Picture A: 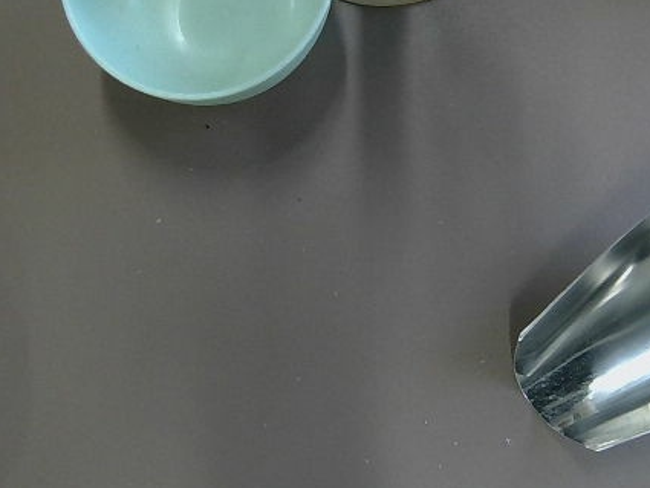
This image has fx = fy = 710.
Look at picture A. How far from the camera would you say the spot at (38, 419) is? Looks like 0.397 m.
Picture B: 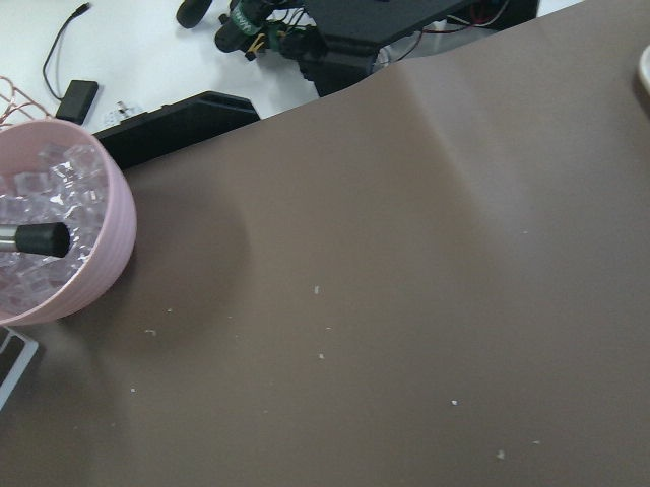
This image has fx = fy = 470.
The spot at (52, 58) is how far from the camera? Estimated at 0.737 m.
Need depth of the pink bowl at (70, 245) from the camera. Estimated at 0.438 m.
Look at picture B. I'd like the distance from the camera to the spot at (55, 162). Maybe 0.460 m.
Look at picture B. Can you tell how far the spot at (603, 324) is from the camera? 0.370 m or so.
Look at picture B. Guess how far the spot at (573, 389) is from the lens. 0.360 m, roughly.
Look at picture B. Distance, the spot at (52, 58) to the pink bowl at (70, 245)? Just about 0.461 m.
